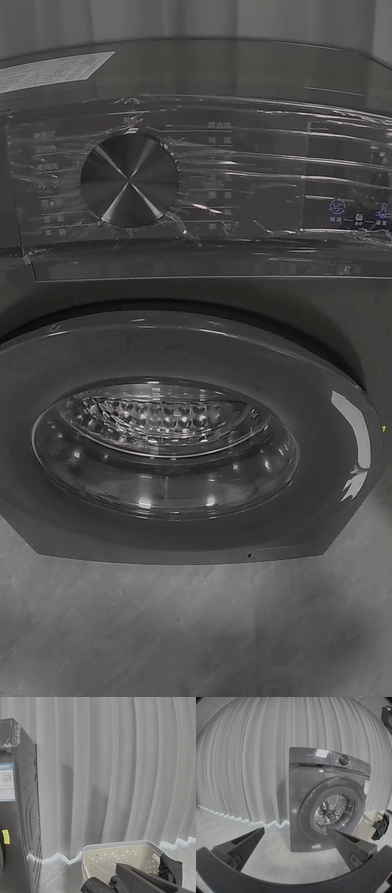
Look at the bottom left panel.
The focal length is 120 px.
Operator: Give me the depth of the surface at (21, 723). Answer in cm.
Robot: Looks like 60.4cm.
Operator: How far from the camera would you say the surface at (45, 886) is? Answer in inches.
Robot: 23.5in.
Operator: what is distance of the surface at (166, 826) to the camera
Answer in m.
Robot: 1.068m.
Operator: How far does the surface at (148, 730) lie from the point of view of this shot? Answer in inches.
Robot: Close to 34.1in.
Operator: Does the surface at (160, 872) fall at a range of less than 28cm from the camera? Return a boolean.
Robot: false
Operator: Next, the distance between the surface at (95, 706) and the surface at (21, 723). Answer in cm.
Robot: Close to 47.9cm.
